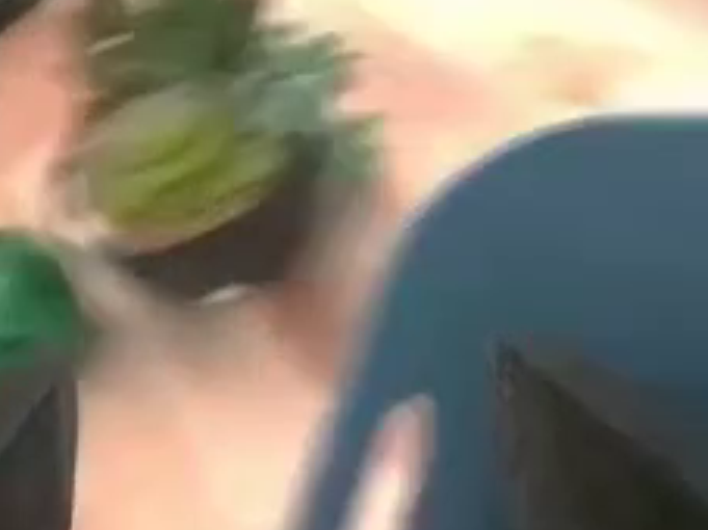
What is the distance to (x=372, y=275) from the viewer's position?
37.6 cm

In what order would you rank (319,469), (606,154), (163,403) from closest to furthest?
(319,469) → (606,154) → (163,403)

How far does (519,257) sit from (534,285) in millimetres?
11

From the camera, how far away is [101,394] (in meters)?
0.382

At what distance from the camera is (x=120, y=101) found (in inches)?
13.95

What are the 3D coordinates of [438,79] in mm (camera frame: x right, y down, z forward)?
(33, -76, 420)

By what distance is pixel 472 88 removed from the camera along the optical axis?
0.411 m

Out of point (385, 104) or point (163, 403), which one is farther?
point (385, 104)

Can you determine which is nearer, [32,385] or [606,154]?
[32,385]

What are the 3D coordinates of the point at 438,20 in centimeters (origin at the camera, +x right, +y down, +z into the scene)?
(3.5, -10.5, 43.8)

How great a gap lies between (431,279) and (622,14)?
0.222m

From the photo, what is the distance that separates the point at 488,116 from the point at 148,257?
14.8cm

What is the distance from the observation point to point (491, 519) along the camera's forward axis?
27.0 centimetres

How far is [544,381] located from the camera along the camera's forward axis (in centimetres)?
9.6

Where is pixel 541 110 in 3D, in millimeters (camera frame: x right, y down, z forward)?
(69, -59, 395)

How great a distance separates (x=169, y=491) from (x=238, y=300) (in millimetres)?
76

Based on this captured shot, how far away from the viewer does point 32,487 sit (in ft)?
0.273

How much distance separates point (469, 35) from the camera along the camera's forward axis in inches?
16.85

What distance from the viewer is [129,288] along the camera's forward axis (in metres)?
0.406

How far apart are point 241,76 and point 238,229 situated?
0.173 ft

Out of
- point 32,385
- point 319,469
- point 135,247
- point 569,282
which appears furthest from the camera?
point 135,247

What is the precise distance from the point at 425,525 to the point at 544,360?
148 mm
